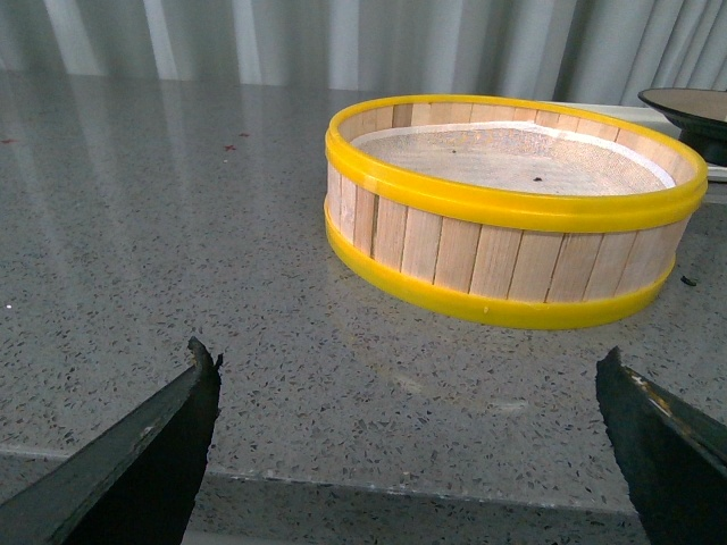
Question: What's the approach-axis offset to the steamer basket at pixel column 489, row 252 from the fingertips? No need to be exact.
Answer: 104 mm

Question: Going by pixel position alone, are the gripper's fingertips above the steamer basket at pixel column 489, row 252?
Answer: no

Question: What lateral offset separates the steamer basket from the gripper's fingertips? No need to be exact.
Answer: 48 mm to the right

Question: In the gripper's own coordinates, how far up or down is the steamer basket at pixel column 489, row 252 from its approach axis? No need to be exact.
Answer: 22 mm down

